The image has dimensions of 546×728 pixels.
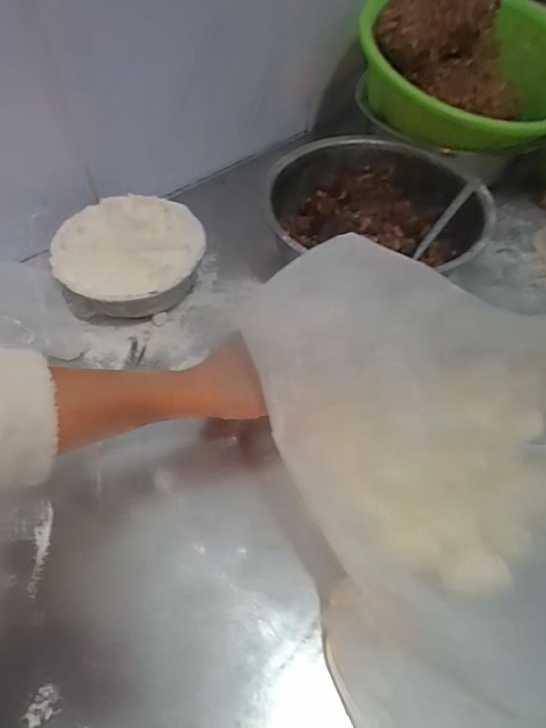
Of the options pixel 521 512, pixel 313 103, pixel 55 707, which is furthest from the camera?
pixel 313 103

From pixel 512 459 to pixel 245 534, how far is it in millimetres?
251

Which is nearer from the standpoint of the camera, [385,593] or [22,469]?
[22,469]

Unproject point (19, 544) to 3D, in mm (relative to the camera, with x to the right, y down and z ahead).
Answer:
(-234, 167, 356)

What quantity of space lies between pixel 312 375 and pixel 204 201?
1.505 ft

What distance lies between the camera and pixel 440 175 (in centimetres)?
65.4

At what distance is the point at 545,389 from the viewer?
0.44m

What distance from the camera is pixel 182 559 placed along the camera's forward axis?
364 mm

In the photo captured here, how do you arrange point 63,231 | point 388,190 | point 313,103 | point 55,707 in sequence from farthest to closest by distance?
point 313,103 → point 388,190 → point 63,231 → point 55,707

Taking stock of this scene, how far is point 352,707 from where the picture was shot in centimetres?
30.1

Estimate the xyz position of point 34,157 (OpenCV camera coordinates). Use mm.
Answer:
(-284, -239, 520)

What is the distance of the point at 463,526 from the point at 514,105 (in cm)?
64.7

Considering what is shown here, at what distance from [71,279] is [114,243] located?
0.07 m

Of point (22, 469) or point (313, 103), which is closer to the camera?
point (22, 469)

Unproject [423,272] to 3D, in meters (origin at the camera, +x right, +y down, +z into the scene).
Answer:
(0.135, -0.079, 0.414)

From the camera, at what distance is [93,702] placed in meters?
0.29

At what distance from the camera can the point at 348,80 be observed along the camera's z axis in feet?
2.73

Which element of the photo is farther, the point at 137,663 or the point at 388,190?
the point at 388,190

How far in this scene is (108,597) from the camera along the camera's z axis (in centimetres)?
34.0

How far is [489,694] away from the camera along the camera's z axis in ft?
1.01

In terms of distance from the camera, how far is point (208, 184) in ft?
2.33

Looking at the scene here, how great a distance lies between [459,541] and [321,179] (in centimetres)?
49.4

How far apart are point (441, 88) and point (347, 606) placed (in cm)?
68.1
